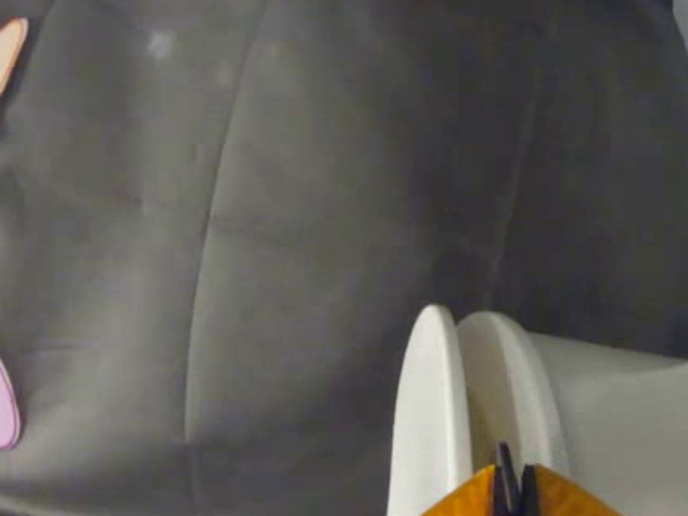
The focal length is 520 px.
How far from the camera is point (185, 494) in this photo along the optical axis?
60.1 centimetres

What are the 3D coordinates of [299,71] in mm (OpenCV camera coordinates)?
(-60, -221, 515)

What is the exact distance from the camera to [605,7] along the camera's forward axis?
19.61 inches

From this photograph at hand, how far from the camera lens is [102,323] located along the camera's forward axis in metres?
0.586

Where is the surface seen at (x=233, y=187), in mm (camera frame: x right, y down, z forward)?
(-121, -82, 539)

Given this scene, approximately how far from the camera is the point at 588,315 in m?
0.507

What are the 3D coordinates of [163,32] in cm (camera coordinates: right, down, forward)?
(-24.4, -29.4, 53.8)

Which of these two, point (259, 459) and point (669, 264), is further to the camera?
point (259, 459)

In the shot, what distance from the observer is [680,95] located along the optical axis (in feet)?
1.624

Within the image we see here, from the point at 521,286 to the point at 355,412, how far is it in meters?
0.243

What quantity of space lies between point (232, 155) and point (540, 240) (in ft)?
1.130

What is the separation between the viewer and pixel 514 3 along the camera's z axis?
1.618ft

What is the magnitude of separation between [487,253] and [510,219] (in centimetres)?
4.6

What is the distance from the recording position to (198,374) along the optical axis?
570 millimetres

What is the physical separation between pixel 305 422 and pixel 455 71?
466 millimetres

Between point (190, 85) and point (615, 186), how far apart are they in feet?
1.621

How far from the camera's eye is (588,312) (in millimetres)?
507

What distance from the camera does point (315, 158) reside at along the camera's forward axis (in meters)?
0.522

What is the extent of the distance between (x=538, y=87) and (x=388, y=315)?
12.68 inches
